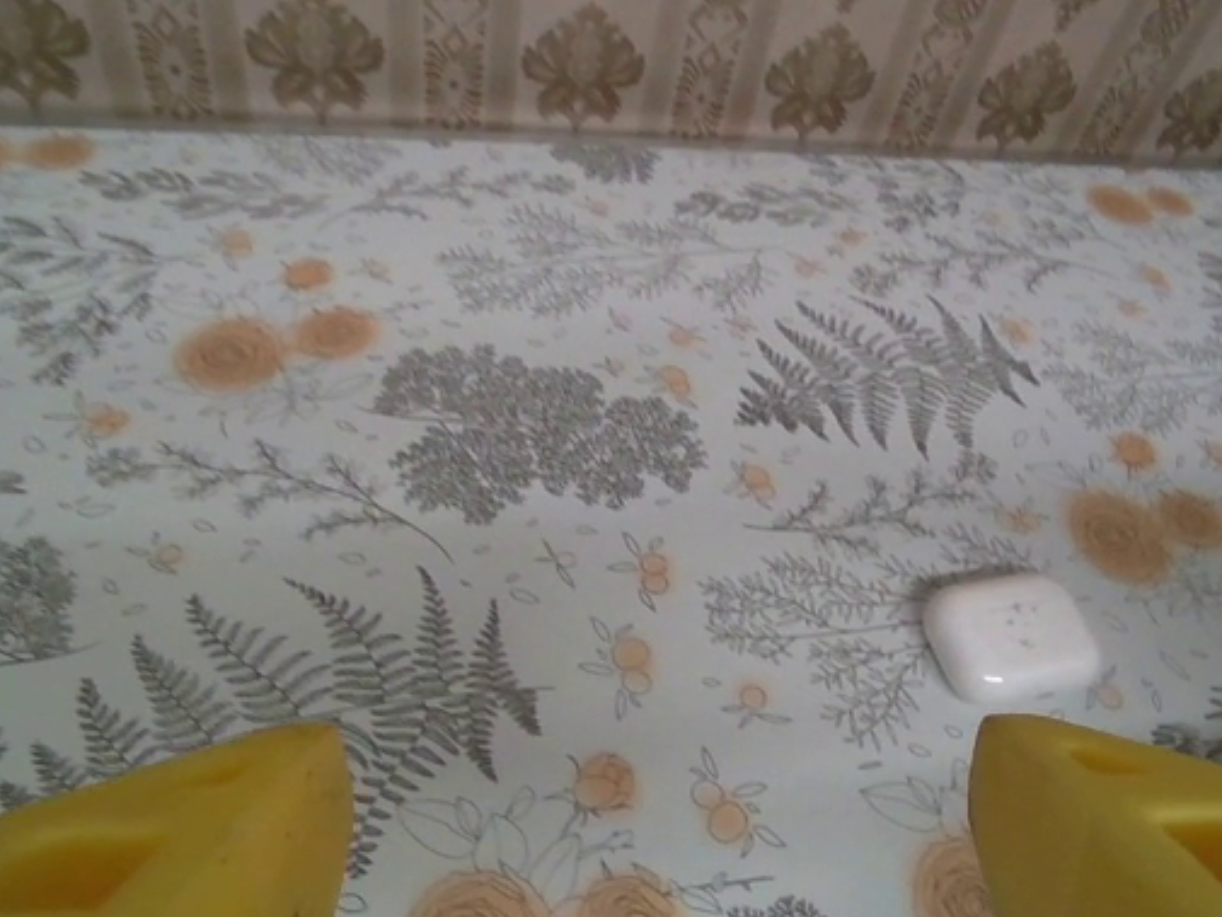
width across the white case - 6 cm.
